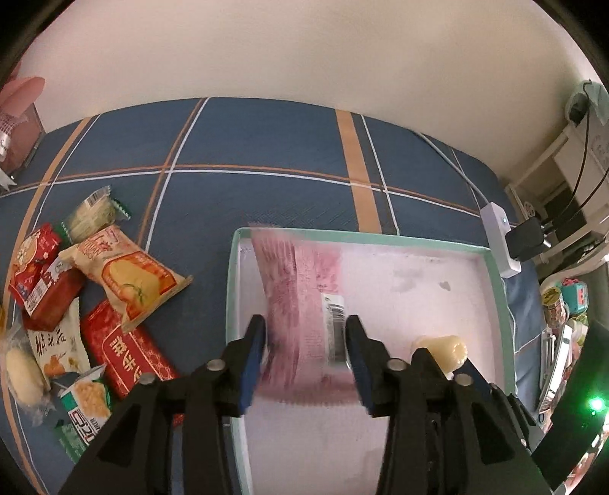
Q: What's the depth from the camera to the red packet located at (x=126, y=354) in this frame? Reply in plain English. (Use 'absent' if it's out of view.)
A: I'd estimate 12.2 centimetres.
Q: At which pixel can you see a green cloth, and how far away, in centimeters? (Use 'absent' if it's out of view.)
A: absent
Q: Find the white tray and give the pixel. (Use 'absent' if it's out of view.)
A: (x=498, y=297)
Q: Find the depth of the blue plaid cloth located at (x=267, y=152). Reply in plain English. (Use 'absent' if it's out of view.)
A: Looks like 23.0 centimetres.
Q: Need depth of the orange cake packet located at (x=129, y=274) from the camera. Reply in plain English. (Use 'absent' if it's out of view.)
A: Somewhere near 11.9 centimetres.
